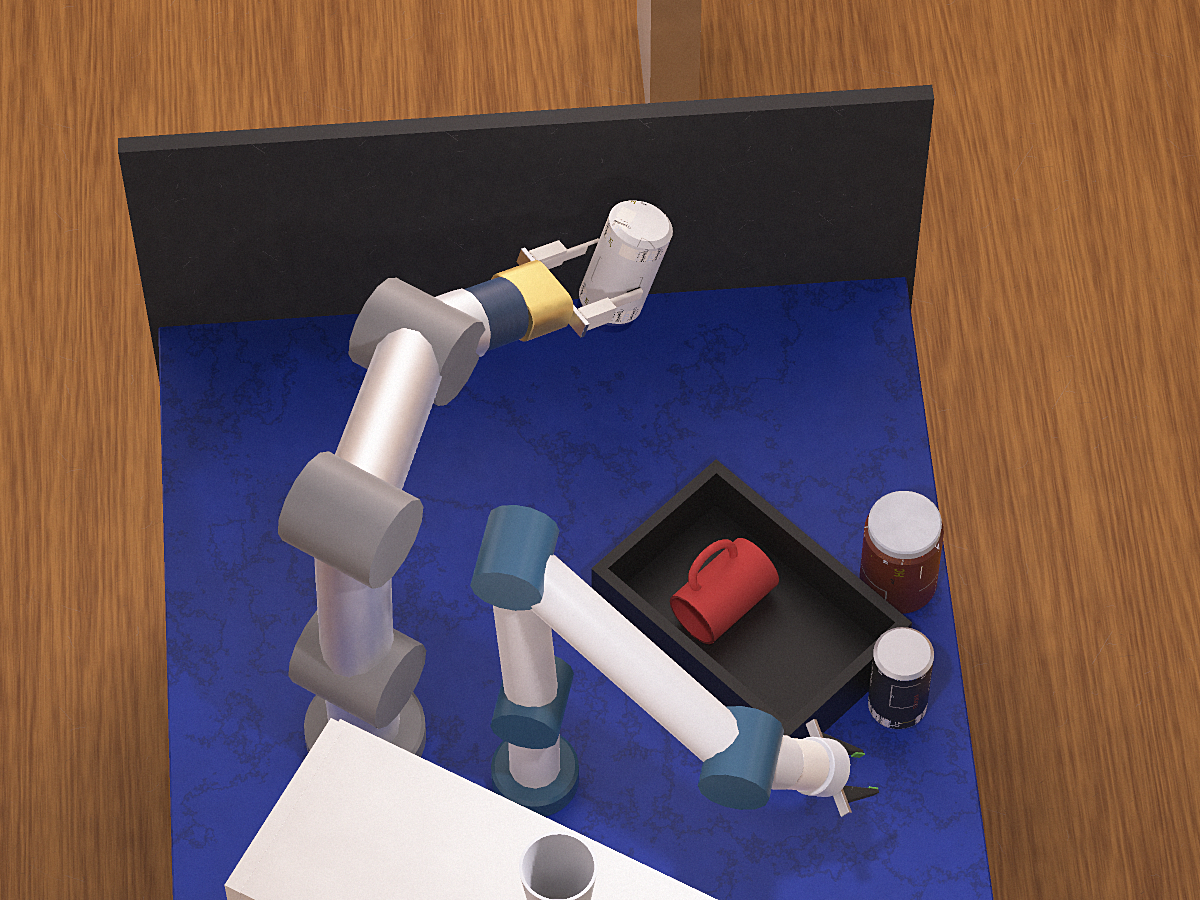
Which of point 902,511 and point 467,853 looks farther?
point 902,511

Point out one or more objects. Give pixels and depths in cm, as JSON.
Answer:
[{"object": "mug", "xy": [723, 588], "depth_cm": 453.1}, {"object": "jar", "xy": [902, 550], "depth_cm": 448.0}]

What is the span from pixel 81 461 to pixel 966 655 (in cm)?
122.0

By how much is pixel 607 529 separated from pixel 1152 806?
98.9cm

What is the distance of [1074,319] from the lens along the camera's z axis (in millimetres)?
5635

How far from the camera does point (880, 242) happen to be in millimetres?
4764

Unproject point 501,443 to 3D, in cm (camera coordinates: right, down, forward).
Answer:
(-11.4, -0.7, 471.3)

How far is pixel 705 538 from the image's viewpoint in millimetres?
4642

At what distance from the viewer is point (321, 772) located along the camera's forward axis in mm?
3903

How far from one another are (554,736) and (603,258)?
55.9 cm

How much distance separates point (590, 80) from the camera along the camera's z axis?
19.198 feet

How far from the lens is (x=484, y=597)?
160.40 inches

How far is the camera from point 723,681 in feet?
14.649

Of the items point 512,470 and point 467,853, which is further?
point 512,470

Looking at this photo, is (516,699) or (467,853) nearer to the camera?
(467,853)

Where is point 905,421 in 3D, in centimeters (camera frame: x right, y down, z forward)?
(35.4, -3.3, 472.6)

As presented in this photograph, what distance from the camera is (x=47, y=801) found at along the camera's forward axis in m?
5.256

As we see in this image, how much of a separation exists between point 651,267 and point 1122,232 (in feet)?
4.522
